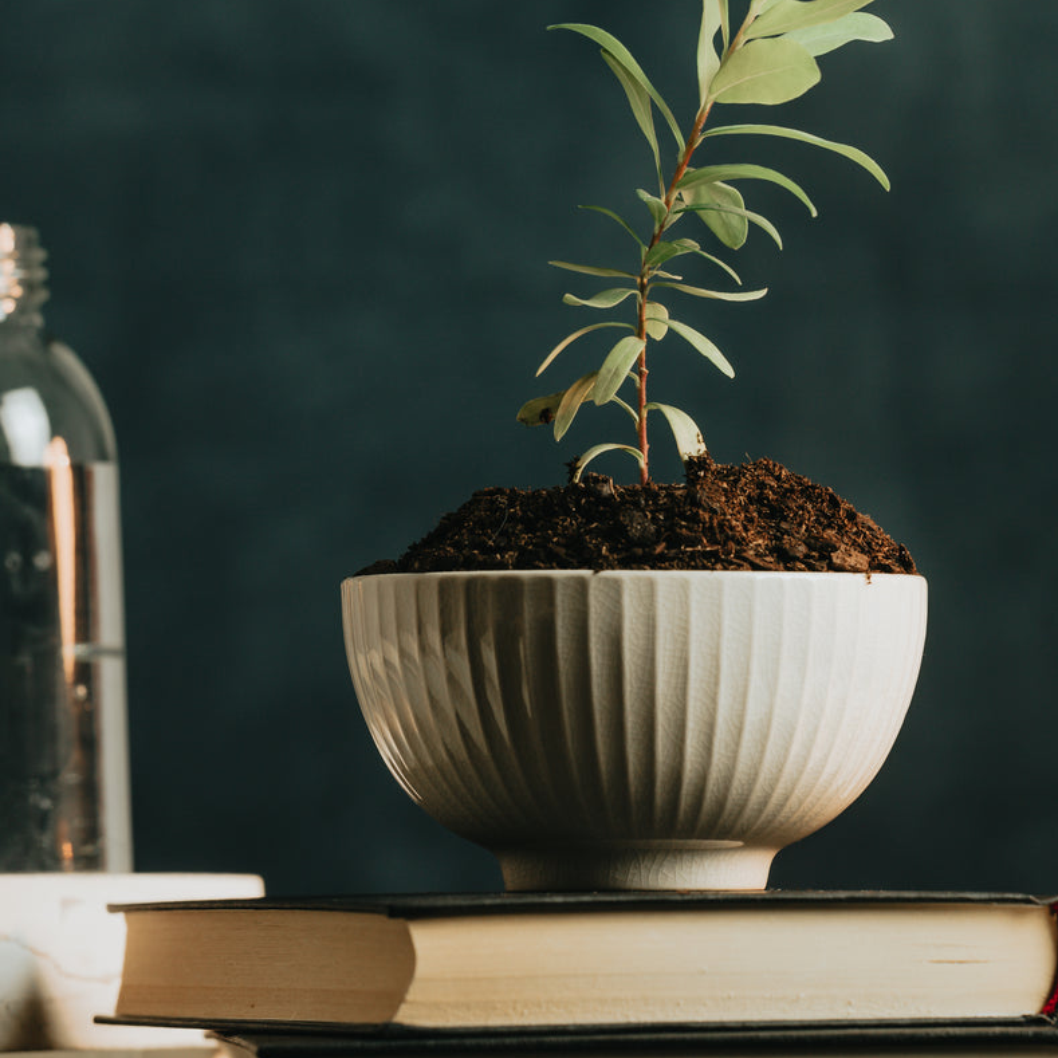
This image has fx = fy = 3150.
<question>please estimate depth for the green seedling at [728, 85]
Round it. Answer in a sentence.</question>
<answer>The depth is 75 centimeters.</answer>
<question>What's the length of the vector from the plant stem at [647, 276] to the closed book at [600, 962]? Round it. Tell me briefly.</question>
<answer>Close to 17 centimeters.</answer>
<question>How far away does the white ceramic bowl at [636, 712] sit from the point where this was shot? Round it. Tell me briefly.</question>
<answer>Looks like 69 centimeters.</answer>
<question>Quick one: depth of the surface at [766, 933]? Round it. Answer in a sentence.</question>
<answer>The depth is 66 centimeters.</answer>
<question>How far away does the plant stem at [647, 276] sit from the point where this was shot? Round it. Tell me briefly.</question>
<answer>Looks like 75 centimeters.</answer>
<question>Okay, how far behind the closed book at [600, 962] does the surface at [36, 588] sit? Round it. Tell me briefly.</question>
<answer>Roughly 28 centimeters.</answer>
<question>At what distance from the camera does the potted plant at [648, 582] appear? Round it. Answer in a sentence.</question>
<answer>It's 69 centimeters away.</answer>
